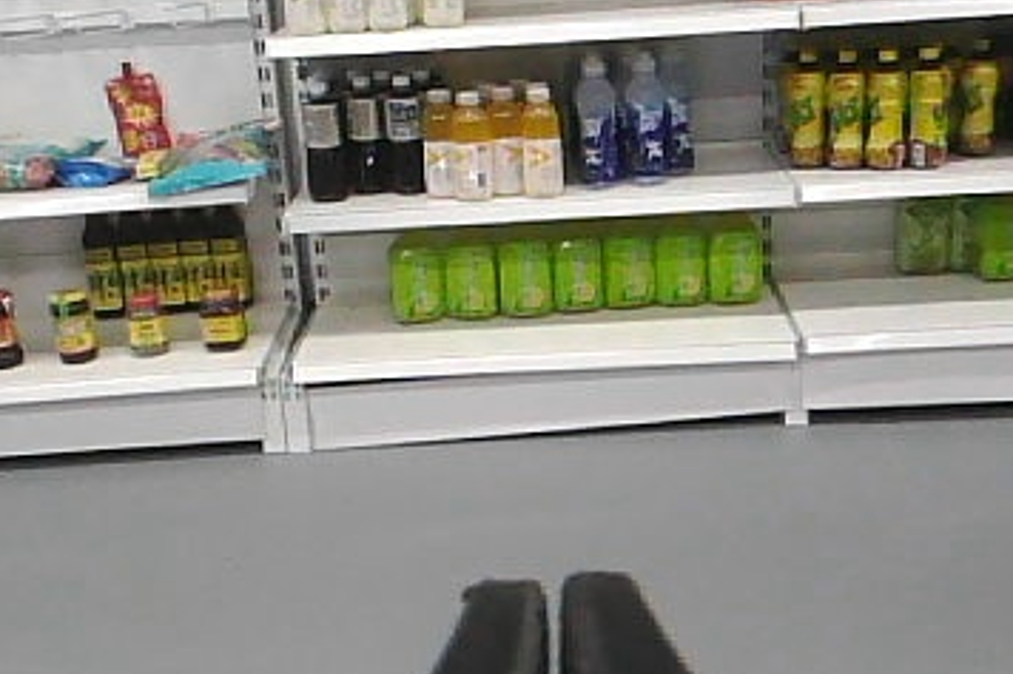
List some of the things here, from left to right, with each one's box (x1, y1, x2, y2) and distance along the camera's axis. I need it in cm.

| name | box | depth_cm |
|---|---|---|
| small glass jar | [48, 290, 100, 364] | 250.5 |
| small glass jar | [128, 290, 171, 358] | 252.1 |
| white metal shelf | [285, 142, 797, 236] | 248.4 |
| green beverage can | [390, 239, 447, 324] | 255.7 |
| green beverage can | [444, 239, 498, 319] | 256.6 |
| green beverage can | [654, 222, 709, 307] | 257.9 |
| green beverage can | [709, 219, 765, 304] | 255.9 |
| green beverage can | [893, 199, 953, 276] | 264.0 |

